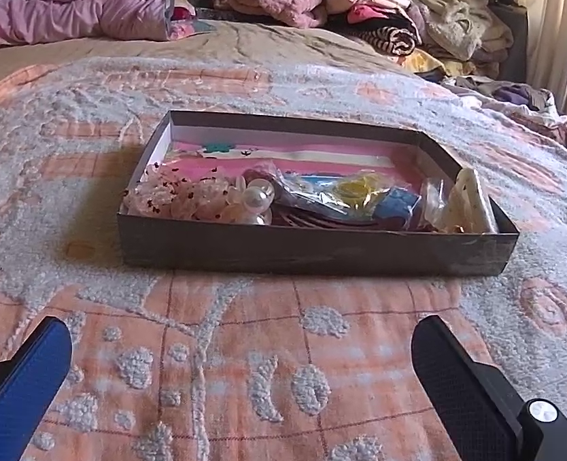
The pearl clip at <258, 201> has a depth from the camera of 11.3 in.
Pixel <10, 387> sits 2.7 in from the camera.
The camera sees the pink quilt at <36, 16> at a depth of 41.4 in.
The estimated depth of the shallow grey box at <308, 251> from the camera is 10.8 in.
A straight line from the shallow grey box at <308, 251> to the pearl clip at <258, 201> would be 1.9 in long.
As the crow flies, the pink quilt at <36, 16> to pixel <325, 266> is 52.2 in.
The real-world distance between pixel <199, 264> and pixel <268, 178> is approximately 3.6 in.
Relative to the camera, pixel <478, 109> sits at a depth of 31.3 in.
